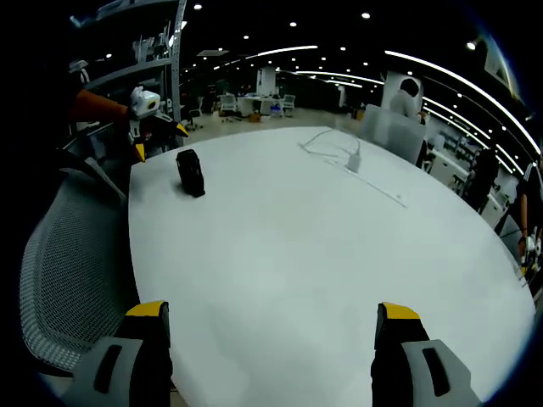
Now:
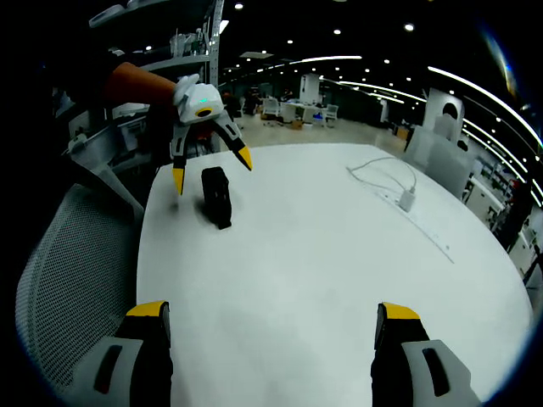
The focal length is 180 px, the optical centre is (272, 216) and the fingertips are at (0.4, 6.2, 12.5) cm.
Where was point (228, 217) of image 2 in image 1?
[202, 187]
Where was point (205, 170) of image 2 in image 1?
[180, 153]
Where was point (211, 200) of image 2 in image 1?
[187, 174]
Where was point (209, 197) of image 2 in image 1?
[185, 173]
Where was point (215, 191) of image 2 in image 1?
[190, 166]
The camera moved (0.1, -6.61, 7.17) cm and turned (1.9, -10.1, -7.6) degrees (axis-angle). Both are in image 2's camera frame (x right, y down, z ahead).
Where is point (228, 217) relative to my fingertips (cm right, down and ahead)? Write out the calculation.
Match in image 1: (202, 187)
Lens distortion: too large to triangulate
Depth by eye ≈ 31.1 cm
Right of the camera ≈ -7.8 cm
Down from the camera ≈ 0.1 cm
From the fingertips = (right, down, depth) - fingertips = (-7.8, 0.1, 31.1) - (0.4, 6.2, 12.5) = (-8.2, -6.1, 18.6) cm
Between the fingers? no
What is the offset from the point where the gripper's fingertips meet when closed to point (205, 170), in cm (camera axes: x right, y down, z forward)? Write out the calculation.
Match in image 1: (180, 153)
Lens distortion: too large to triangulate
Depth by eye ≈ 31.0 cm
Right of the camera ≈ -12.4 cm
Down from the camera ≈ -8.6 cm
From the fingertips = (right, down, depth) - fingertips = (-12.4, -8.6, 31.0) - (0.4, 6.2, 12.5) = (-12.8, -14.8, 18.5) cm
Between the fingers? no
